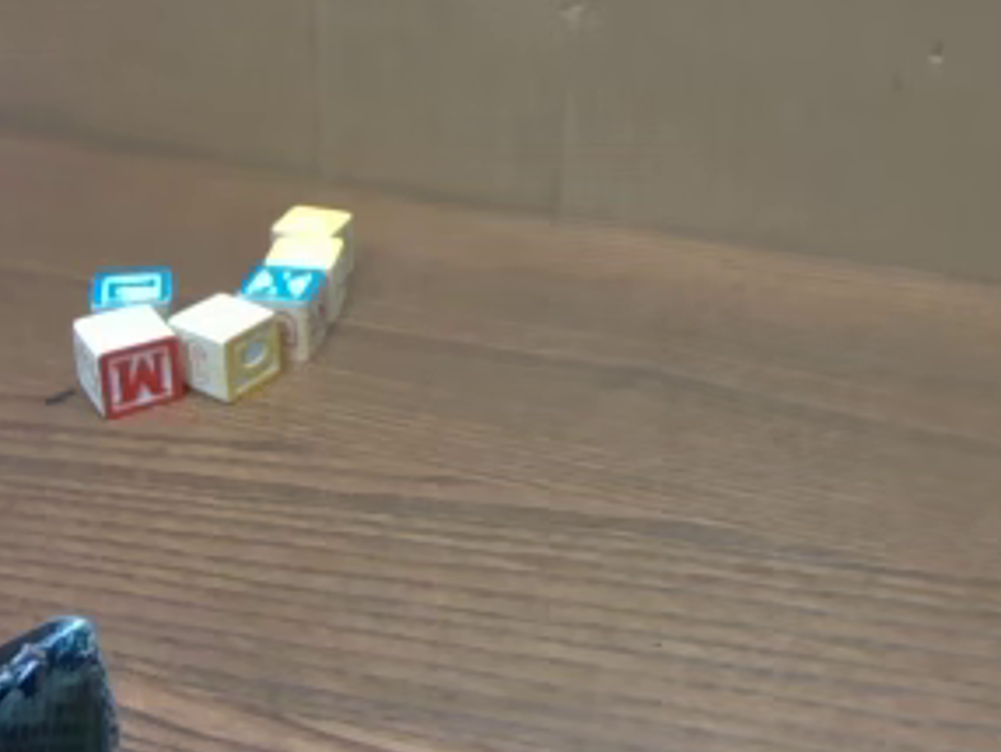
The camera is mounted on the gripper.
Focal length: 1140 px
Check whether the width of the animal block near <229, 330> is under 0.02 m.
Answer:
no
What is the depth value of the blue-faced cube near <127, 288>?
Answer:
around 0.467 m
